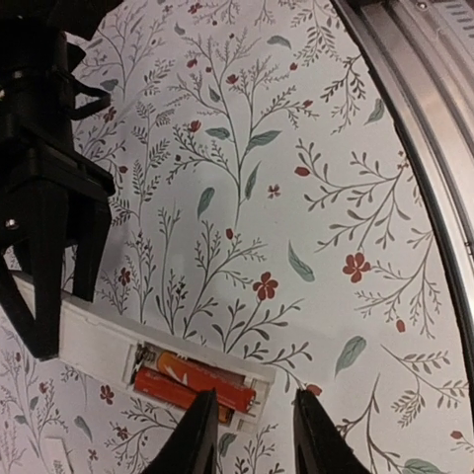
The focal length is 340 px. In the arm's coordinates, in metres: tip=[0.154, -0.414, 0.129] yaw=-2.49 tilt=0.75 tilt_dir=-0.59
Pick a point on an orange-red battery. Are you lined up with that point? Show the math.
Orange-red battery: pixel (195, 375)
Spot straight below the gripper: (311, 361)
Gap right in the picture: about -0.033 m
Gap up in the picture: about 0.004 m
Picture right, in the arm's axes = (cos(yaw), sin(yaw)) = (cos(-2.49), sin(-2.49)) = (-0.795, -0.606)
Picture up, in the arm's axes = (-sin(yaw), cos(yaw)) = (0.606, -0.795)
Move = gap right * picture right + gap up * picture up = -0.033 * (-0.795, -0.606) + 0.004 * (0.606, -0.795) = (0.029, 0.017) m
Goal = tip + move = (0.154, -0.414) + (0.029, 0.017) = (0.183, -0.397) m
Length of the move = sqrt(0.029^2 + 0.017^2) = 0.034 m
Lined up (within 0.02 m)? 0.034 >= 0.02, so no
